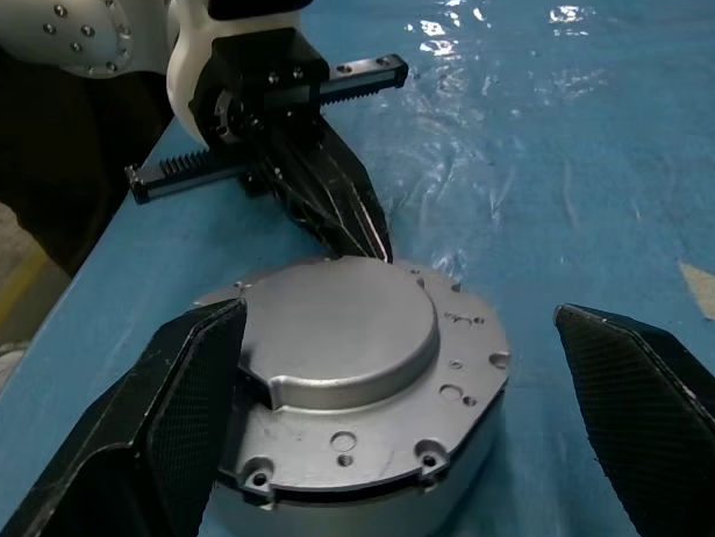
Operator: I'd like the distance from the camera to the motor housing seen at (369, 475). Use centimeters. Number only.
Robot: 8.6
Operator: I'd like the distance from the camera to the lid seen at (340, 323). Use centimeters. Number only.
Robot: 11.2
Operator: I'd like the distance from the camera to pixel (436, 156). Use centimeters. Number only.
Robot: 25.7
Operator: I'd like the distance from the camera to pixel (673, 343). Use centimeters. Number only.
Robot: 7.5
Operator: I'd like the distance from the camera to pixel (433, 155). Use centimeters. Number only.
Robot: 25.8
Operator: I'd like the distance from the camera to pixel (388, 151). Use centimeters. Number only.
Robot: 26.3
